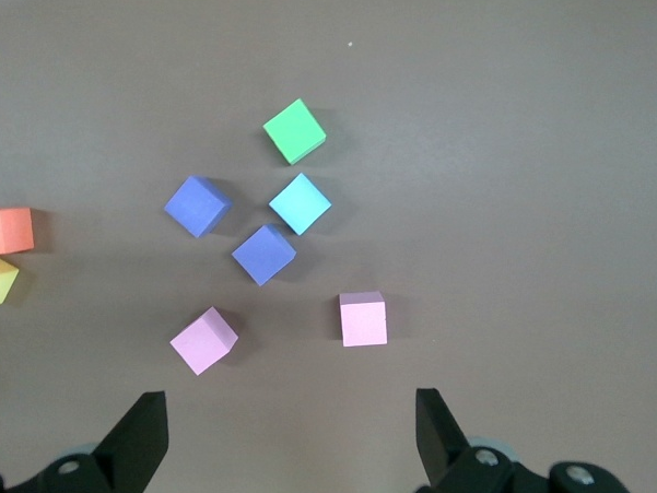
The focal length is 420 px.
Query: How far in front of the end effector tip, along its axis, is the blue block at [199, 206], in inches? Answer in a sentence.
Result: To be level with the blue block at [199, 206], the gripper must still advance 16.4 inches.
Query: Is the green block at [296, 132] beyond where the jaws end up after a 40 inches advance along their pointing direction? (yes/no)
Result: No
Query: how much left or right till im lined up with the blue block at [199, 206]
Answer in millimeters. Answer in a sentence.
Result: Measured sideways from the fingers, the position of the blue block at [199, 206] is 147 millimeters left.
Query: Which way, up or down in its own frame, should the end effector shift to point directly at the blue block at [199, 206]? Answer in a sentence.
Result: In gripper coordinates, pointing straight at the blue block at [199, 206] requires the gripper to move up.
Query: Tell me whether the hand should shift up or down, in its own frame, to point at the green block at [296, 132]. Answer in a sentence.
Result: In gripper coordinates, pointing straight at the green block at [296, 132] requires the gripper to move up.
